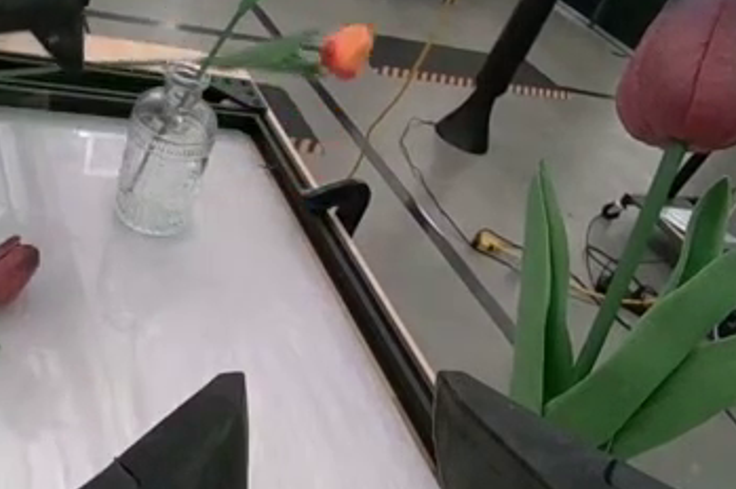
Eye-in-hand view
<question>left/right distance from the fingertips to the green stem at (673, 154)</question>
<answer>Probably 8.9 cm to the right.</answer>
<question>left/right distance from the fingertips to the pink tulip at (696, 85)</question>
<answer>Probably 8.7 cm to the right.</answer>
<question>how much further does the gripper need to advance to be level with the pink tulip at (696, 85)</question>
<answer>6.8 cm more.</answer>
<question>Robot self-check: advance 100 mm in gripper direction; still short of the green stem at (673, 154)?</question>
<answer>No.</answer>
